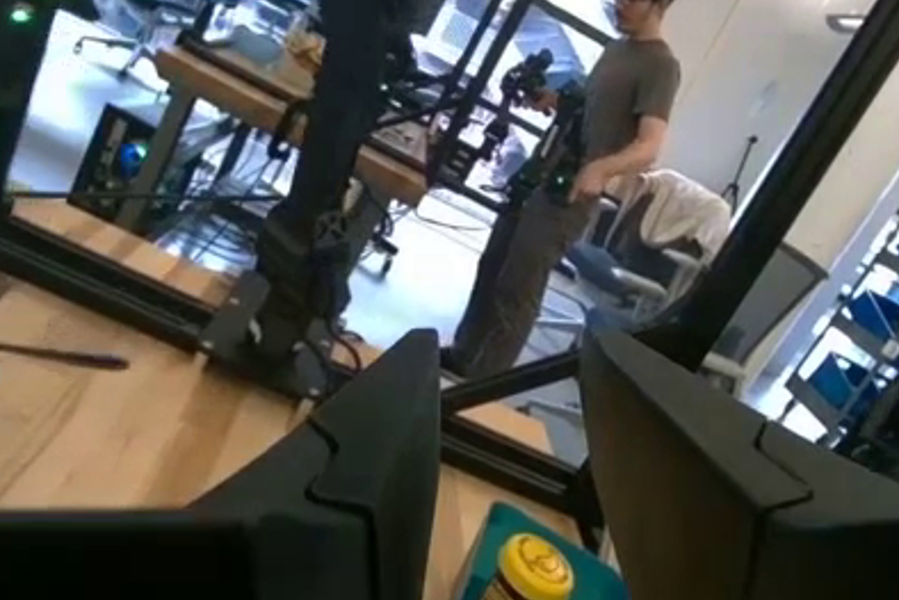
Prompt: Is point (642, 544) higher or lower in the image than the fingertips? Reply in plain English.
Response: Point (642, 544) is lower in the image.

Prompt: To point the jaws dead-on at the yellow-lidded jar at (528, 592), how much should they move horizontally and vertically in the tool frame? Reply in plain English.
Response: The horizontal and vertical correction to target the yellow-lidded jar at (528, 592) is 3.4 centimeters right and 30.7 centimeters down.

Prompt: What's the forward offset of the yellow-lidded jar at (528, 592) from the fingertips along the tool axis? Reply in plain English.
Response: The gripper's remaining advance to be level with the yellow-lidded jar at (528, 592) is 25.4 centimeters.

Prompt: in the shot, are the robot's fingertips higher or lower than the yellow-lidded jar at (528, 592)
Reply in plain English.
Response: In the shot, the robot's fingertips appear higher than the yellow-lidded jar at (528, 592).

